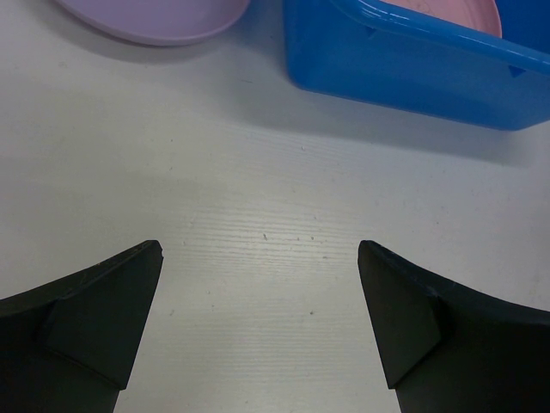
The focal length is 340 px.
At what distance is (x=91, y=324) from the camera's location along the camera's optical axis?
0.09 metres

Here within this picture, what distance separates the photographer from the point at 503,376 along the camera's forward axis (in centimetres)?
6.1

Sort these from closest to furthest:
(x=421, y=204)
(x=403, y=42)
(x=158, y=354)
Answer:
(x=158, y=354) < (x=403, y=42) < (x=421, y=204)

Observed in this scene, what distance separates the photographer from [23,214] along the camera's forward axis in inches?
8.76

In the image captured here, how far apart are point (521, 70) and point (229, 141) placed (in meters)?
0.26

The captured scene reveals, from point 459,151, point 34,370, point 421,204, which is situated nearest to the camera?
point 34,370

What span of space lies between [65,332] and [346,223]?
0.26m

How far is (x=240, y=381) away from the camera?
24.2 cm

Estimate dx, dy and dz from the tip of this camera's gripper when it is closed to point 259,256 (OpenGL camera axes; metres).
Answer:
(-0.009, -0.020, -0.123)

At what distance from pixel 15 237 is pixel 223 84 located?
200 millimetres

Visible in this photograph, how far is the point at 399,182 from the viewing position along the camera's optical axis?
0.35 meters

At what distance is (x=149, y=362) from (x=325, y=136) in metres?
0.24

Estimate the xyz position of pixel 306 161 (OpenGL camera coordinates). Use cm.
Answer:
(2.7, 4.7, -31.4)

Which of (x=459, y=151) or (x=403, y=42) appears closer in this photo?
(x=403, y=42)

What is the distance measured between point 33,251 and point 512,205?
484 mm

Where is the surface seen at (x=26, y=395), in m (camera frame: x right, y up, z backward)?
(-0.052, -0.038, -0.069)

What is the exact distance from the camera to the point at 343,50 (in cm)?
26.8

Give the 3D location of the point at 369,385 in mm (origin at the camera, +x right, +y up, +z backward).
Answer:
(76, -144, -277)

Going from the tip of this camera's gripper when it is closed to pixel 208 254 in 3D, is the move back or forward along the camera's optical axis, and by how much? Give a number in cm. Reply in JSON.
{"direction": "forward", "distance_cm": 10.9}

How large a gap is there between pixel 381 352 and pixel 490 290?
30.2 cm

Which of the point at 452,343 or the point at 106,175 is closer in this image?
the point at 452,343

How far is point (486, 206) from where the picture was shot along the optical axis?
38.7cm

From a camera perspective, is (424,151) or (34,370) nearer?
(34,370)

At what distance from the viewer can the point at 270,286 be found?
0.27 meters

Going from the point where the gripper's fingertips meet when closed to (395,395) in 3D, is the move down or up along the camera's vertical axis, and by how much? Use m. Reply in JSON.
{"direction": "down", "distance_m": 0.043}

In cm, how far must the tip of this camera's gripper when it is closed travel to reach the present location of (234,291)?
12.1

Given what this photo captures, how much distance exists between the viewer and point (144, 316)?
0.421 feet
